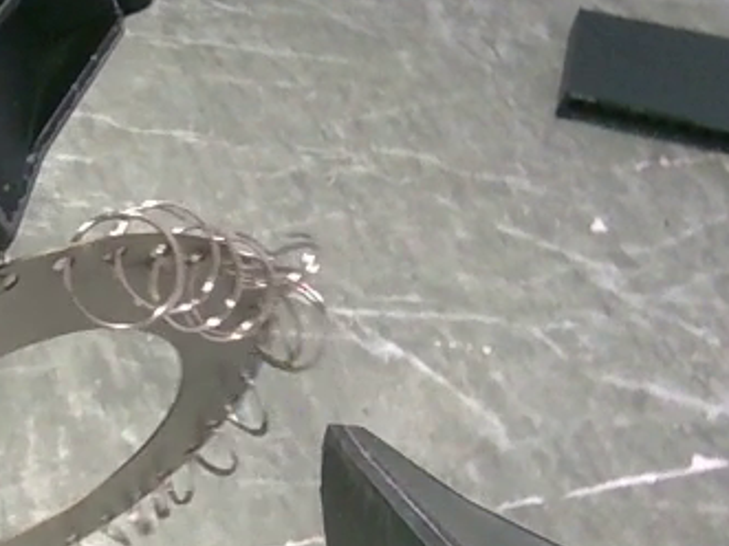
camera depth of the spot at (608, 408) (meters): 0.61
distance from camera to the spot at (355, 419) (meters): 0.58
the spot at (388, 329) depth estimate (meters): 0.62
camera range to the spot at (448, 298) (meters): 0.64
